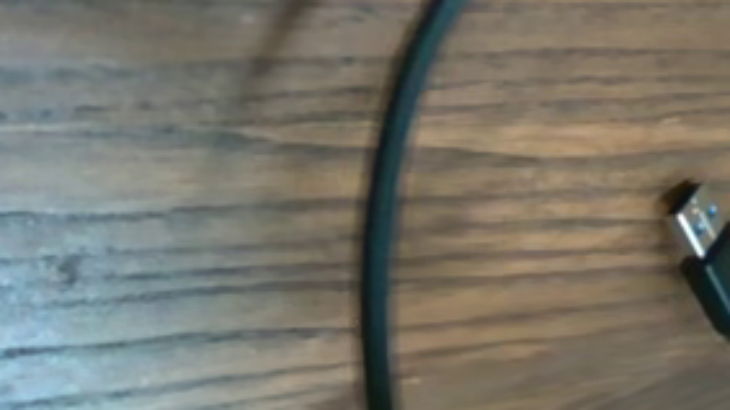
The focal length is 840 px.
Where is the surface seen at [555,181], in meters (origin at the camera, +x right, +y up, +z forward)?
(0.037, 0.004, 0.158)

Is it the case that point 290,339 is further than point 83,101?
Yes

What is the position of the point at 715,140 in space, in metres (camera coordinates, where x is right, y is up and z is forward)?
(0.076, 0.014, 0.172)

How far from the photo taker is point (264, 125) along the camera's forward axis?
12.8cm

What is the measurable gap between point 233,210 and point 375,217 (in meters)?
0.023

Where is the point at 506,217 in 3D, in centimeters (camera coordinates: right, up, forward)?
(2.7, -0.2, 15.7)

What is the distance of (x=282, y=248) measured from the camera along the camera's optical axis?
0.459 ft

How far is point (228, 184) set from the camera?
0.428 feet

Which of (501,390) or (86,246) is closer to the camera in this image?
(86,246)

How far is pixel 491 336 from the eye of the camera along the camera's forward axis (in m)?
0.172

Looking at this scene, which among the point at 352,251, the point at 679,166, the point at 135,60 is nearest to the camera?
the point at 135,60

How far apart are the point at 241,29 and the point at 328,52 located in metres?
0.013

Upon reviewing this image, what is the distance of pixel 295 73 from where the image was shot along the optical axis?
0.413 ft

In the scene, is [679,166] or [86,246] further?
[679,166]

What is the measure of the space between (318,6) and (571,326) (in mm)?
96

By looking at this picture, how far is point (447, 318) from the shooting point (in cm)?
16.4

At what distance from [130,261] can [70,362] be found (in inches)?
0.73

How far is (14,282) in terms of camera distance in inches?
4.90

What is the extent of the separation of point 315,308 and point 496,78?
5.0 centimetres

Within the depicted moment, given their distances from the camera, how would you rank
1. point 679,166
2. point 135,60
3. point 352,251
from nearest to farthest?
point 135,60 → point 352,251 → point 679,166

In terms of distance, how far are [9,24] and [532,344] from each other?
0.385ft

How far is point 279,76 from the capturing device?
0.125 metres

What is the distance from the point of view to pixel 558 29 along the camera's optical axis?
0.141 metres
